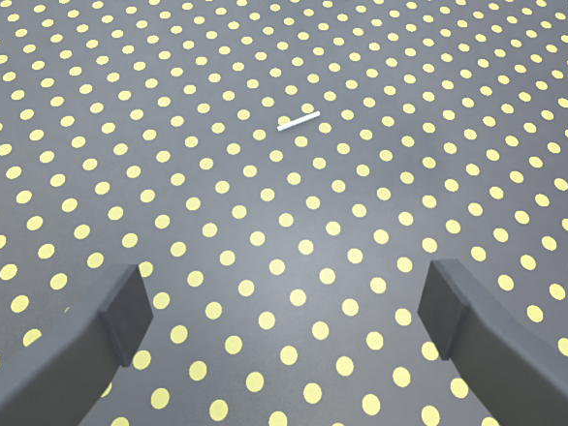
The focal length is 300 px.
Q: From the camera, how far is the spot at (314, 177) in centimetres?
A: 18.6 cm
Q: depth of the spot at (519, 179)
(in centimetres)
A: 18.7 cm
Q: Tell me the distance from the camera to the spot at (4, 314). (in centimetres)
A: 15.5 cm
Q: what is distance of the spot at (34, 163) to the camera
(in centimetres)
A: 18.8 cm
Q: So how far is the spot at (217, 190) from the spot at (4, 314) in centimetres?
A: 12.4 cm
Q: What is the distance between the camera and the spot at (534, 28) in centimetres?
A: 24.0 cm
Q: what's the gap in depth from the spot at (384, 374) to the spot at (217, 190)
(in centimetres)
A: 3.6 cm
